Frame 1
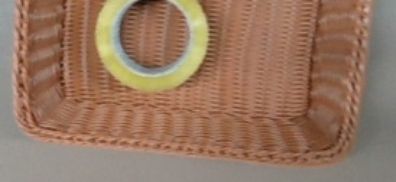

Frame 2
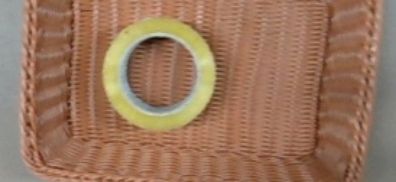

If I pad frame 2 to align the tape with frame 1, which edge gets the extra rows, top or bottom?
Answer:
Bottom
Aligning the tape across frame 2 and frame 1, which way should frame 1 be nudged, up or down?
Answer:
Down
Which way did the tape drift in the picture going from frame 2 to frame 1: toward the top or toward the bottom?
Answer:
Toward the top
